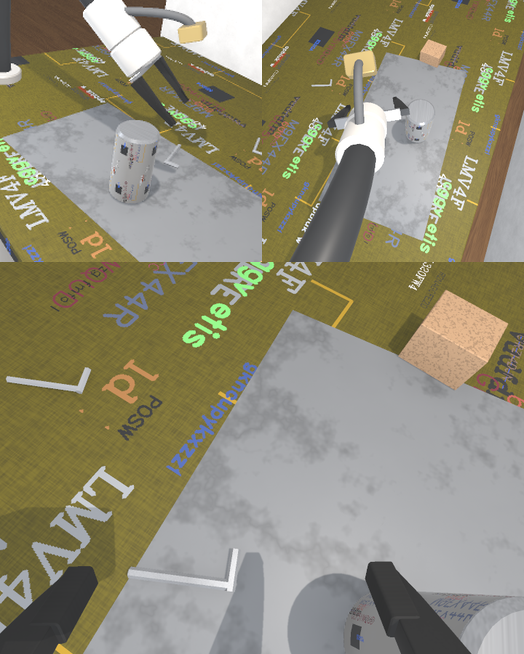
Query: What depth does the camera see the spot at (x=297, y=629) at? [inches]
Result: About 8.4 inches.
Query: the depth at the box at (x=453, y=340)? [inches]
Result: About 10.5 inches.
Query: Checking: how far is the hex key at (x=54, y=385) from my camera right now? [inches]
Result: About 10.3 inches.
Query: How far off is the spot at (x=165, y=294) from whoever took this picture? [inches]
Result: About 12.3 inches.
